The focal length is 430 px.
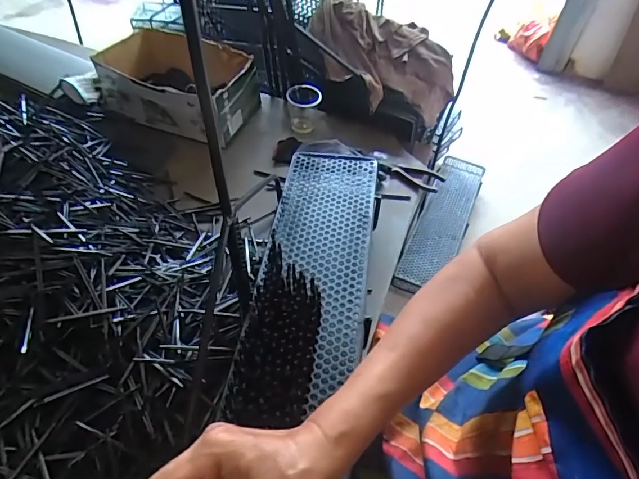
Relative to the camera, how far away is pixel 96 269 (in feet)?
1.811

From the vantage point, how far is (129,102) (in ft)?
2.830

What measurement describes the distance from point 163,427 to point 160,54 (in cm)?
80.7

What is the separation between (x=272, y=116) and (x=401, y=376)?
714 millimetres

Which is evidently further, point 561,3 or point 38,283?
point 561,3

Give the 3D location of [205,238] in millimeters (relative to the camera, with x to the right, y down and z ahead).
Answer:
(-187, -2, 708)

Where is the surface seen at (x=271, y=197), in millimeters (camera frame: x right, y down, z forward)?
(-87, -77, 793)

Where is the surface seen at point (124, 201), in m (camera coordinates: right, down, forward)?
(-0.318, -0.062, 0.706)

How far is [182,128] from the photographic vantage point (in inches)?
34.25

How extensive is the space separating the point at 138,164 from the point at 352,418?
68.0cm

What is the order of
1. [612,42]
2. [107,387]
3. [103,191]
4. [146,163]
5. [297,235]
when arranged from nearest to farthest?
[107,387] → [297,235] → [103,191] → [146,163] → [612,42]

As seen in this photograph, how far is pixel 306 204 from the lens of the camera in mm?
665

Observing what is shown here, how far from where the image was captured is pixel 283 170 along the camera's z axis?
825 mm

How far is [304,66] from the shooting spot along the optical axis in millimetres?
932

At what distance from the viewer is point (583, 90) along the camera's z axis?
205.0 centimetres

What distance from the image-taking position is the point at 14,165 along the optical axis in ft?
2.046

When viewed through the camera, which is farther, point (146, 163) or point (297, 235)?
point (146, 163)

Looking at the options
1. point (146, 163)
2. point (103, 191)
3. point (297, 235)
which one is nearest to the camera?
point (297, 235)

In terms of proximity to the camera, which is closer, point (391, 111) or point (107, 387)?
point (107, 387)

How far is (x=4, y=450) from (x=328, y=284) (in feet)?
1.317

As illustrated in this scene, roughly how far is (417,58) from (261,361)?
0.699 meters

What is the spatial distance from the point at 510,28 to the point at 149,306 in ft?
7.768

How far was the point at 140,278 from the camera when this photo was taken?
0.576 m
